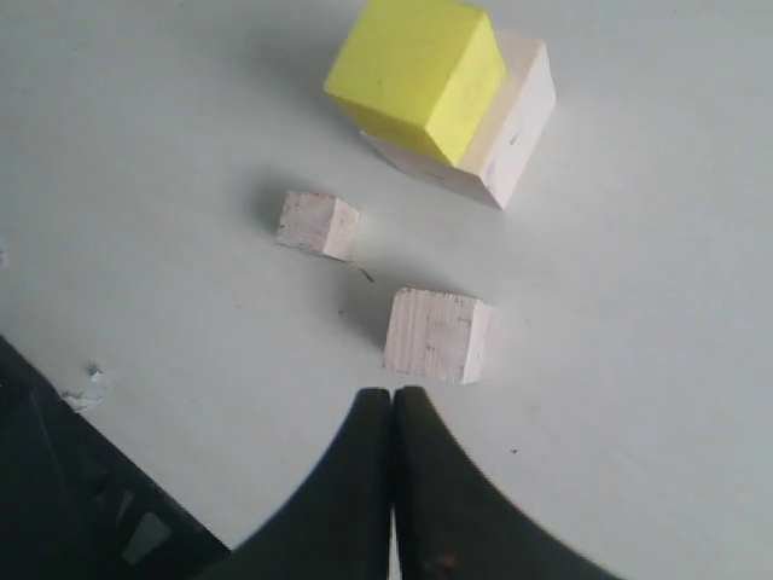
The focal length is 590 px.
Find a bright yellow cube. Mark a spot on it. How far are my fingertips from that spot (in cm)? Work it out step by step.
Where the fingertips would meet: at (392, 434), depth ≈ 12.0 cm
Bright yellow cube: at (417, 75), depth ≈ 27.4 cm
Ahead = object depth - fingertip depth = 27.4 - 12.0 = 15.4 cm
Right of the fingertips ≈ 1.4 cm
Down from the fingertips ≈ -12.2 cm
Straight-line distance = sqrt(ahead^2 + right^2 + down^2) = sqrt(15.4^2 + 1.4^2 + (-12.2)^2) = 19.7 cm
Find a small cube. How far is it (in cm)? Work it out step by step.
Pixel: (439, 329)
Edges: (430, 377), (444, 293)
Size in pixels = sqrt((444 - 430)^2 + (377 - 293)^2) = 85 px
Actual size ≈ 4.9 cm
Depth = focal length * actual size / size in pixels = 590 * 4.9 / 85 = 34.0 cm
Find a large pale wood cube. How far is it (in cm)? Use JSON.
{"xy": [487, 174], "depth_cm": 33.2}
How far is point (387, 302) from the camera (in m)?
0.414
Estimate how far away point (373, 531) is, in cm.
7.1
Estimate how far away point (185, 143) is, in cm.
50.7
